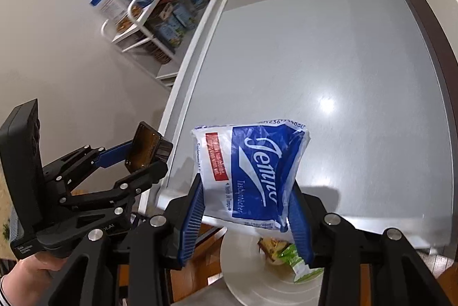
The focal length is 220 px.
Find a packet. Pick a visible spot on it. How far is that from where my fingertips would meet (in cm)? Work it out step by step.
Where the fingertips would meet: pixel (247, 187), depth ≈ 12.9 cm
Packet: pixel (247, 165), depth ≈ 10.5 cm
Forward = object depth − fingertip depth = 10.5 − 12.9 = -2.4 cm
Right of the fingertips ≈ 0.0 cm
Down from the fingertips ≈ -1.8 cm
Total distance = √(forward² + right² + down²) = √((-2.4)² + 0.0² + (-1.8)²) = 3.0 cm
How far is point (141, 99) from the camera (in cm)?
77.1
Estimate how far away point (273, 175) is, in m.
0.102
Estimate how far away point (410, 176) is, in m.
0.156
